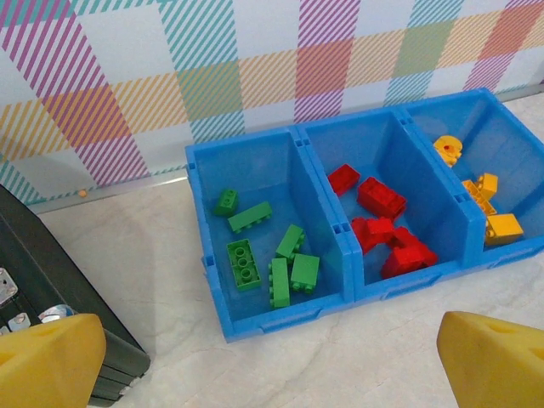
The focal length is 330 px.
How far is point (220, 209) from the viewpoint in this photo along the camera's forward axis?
49.0cm

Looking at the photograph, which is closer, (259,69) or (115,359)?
(115,359)

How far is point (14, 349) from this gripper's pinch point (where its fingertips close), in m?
0.06

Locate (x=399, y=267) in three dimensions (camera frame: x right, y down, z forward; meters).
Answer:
(0.160, 0.076, 0.405)

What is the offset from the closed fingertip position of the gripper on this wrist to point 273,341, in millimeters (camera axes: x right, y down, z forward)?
(7, 133, 319)

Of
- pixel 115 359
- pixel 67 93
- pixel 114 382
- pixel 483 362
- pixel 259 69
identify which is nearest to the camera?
pixel 483 362

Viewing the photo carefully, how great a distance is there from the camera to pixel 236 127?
1.820ft

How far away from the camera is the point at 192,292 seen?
44.8 cm

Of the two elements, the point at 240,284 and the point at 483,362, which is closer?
the point at 483,362

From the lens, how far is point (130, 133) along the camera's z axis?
0.50 metres

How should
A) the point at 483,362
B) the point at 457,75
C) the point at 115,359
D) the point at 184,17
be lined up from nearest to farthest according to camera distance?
1. the point at 483,362
2. the point at 115,359
3. the point at 184,17
4. the point at 457,75

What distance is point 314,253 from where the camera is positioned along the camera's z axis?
45.7 centimetres

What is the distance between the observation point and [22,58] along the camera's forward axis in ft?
1.24

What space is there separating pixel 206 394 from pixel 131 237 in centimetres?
24.5

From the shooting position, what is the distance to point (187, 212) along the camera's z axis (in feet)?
1.70

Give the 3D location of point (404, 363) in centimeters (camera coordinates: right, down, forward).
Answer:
(16.3, 18.9, 39.5)

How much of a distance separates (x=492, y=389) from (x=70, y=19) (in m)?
0.46

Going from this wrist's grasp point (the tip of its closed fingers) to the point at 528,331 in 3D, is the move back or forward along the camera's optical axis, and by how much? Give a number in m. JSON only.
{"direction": "back", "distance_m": 0.017}

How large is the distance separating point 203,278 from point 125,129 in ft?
0.82

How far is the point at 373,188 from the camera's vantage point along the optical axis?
1.601 feet

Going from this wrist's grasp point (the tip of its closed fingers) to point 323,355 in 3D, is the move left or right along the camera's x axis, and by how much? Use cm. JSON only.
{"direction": "right", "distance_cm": 6.7}

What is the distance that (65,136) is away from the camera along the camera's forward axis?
18.64 inches

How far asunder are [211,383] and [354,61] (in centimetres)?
49.7

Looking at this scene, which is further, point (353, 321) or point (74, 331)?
point (353, 321)

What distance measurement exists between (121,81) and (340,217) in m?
0.33

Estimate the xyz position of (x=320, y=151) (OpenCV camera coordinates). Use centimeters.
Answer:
(7.9, -8.0, 50.0)

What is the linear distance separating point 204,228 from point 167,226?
15.5 centimetres
